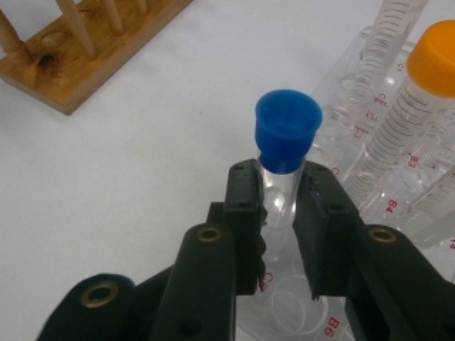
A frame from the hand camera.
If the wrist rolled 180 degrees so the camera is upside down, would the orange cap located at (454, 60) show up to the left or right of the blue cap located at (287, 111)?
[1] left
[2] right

1

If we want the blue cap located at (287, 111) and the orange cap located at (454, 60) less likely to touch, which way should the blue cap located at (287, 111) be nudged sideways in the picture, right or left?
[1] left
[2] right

1

